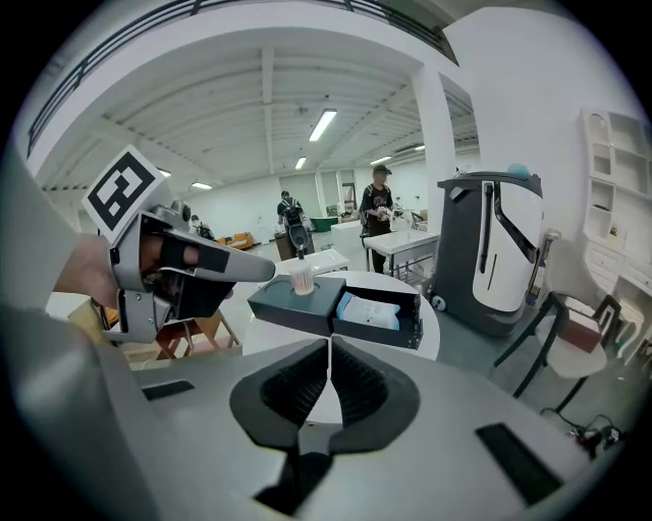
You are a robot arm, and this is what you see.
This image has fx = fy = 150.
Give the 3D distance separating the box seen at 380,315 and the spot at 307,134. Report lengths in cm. 404.8
